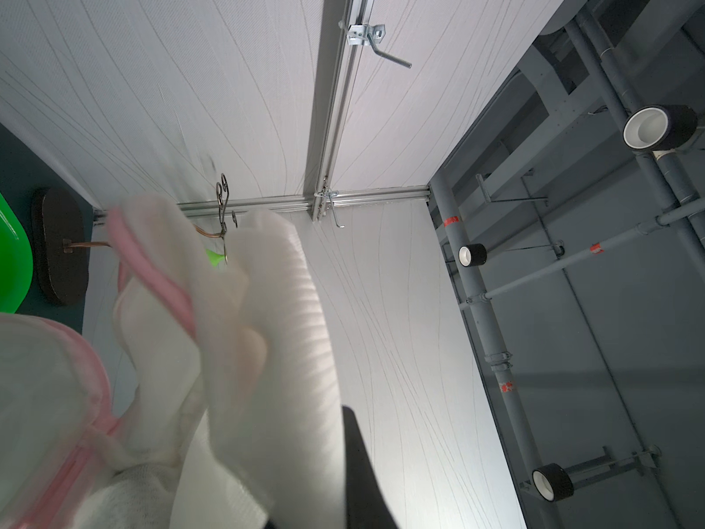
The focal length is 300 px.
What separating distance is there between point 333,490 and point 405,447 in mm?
776

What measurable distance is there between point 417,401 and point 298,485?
2.588ft

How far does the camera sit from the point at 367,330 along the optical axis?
81.5 cm

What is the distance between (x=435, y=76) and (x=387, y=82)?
3.90 inches

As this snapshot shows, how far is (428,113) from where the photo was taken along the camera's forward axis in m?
0.674

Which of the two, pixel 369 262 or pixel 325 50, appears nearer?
pixel 325 50

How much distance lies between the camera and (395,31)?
0.476 metres

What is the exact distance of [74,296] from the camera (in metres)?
0.561

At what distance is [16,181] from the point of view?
0.459m

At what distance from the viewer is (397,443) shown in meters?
0.737

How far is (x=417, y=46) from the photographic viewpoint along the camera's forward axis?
511mm

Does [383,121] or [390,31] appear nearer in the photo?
[390,31]

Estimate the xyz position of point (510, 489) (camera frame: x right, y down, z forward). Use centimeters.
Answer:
(37.6, 50.8, 76.0)

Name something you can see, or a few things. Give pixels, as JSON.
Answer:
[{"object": "cloth", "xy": [271, 343]}]

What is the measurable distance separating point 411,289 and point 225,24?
0.714 m

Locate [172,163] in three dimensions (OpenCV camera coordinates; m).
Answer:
(-0.410, -0.215, 0.639)

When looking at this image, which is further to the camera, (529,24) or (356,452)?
(529,24)

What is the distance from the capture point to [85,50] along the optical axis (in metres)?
0.400
